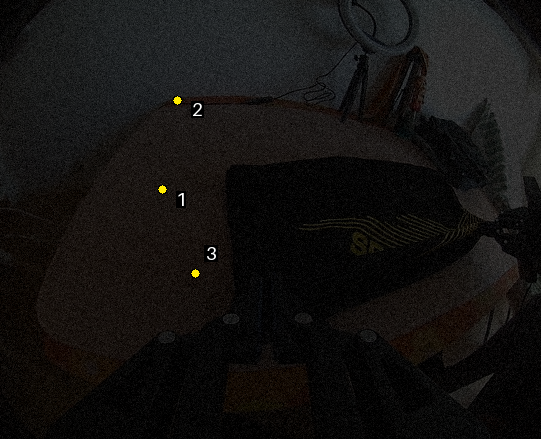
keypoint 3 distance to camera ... 0.160 m
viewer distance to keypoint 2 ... 0.449 m
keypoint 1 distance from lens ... 0.218 m
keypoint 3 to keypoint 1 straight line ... 0.117 m
